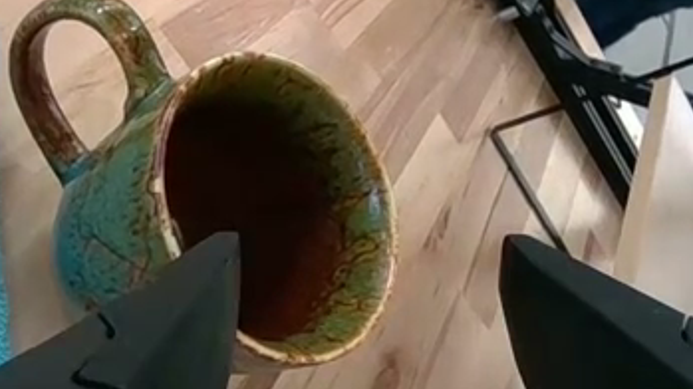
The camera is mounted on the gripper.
Prompt: Does the direction the gripper faces take it within 3.9 centimetres of the brown-lined mug?
Response: no

